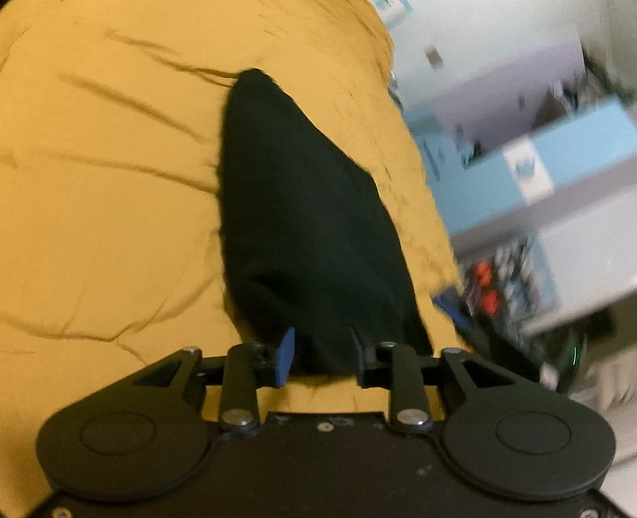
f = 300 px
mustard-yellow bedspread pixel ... (99, 207)
